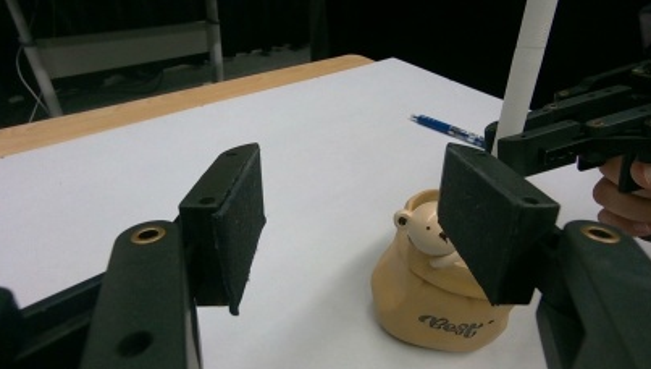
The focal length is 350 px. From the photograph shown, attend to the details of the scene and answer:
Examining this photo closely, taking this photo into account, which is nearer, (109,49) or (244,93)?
(244,93)

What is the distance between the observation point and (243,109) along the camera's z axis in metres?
0.45

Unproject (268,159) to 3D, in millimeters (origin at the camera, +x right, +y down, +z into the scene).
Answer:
(-59, -26, 369)

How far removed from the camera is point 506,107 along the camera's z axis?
0.596 feet

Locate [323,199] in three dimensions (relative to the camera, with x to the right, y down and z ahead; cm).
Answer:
(-0.1, 1.4, 32.4)

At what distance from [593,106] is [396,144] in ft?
0.74

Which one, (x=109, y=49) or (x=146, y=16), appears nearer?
(x=109, y=49)

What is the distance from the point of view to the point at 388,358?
0.21 m

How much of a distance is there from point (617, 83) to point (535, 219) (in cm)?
20.4

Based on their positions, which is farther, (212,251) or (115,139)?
(115,139)

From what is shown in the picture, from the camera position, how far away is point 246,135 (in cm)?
40.1

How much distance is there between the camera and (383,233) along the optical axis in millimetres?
294

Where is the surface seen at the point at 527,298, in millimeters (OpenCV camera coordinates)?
(49, 28, 84)

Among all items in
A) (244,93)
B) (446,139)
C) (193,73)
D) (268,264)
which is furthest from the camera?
(193,73)

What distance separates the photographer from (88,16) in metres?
1.71

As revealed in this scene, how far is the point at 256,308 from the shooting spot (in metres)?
0.23

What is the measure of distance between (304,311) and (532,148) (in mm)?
166

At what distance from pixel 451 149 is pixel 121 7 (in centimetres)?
219.5

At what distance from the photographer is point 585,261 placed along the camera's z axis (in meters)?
0.06

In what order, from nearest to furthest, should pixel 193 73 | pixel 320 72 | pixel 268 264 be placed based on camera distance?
pixel 268 264, pixel 320 72, pixel 193 73

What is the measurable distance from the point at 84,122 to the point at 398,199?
0.38 meters

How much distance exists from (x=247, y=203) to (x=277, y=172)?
0.26 metres

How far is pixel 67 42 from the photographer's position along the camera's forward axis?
1.42 meters
